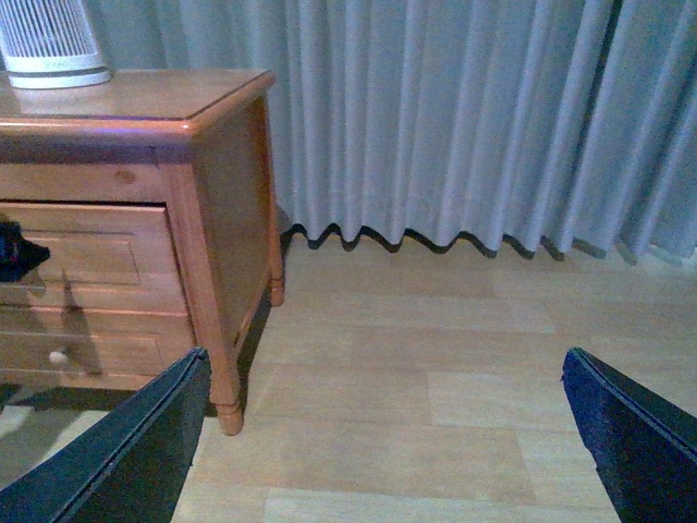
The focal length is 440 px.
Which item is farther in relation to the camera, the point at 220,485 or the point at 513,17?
the point at 513,17

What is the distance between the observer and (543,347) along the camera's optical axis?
89.9cm

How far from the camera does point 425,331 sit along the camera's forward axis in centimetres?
93.9

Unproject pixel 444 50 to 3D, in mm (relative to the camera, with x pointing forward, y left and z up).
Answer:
(945, -210, 474)

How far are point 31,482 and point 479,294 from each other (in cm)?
105.7

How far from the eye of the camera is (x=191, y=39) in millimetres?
905

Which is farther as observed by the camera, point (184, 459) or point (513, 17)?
point (513, 17)

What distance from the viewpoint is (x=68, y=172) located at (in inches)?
18.67

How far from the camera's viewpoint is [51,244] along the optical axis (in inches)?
20.52

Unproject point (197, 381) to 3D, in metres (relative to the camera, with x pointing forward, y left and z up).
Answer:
(0.094, 0.033, -0.025)

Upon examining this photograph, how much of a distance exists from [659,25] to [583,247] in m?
0.562

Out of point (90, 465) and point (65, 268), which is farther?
point (65, 268)

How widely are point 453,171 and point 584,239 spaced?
0.453 m

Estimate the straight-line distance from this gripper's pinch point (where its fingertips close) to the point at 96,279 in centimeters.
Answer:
55.3

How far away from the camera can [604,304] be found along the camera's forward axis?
40.47 inches

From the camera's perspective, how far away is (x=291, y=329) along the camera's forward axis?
37.01 inches

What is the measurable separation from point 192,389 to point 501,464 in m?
0.695

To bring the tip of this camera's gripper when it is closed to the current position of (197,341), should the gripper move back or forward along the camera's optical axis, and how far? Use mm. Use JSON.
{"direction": "forward", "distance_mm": 493}

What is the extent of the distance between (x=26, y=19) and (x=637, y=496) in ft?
2.714

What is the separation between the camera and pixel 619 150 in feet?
3.470

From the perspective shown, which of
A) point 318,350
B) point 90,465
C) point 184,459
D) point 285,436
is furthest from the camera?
point 318,350

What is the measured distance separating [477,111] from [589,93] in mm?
250

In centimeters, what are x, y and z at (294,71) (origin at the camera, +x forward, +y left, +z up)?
(96.5, 12.1, 43.7)

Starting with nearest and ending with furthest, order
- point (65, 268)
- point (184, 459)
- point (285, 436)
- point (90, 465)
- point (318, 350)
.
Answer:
point (90, 465), point (184, 459), point (65, 268), point (285, 436), point (318, 350)

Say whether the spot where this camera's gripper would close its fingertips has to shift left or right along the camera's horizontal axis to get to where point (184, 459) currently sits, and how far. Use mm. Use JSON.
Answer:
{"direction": "left", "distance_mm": 42}

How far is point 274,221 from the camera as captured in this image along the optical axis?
0.893 m

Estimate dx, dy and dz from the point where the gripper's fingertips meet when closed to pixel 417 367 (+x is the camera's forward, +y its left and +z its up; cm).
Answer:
(74.6, -12.6, -17.5)
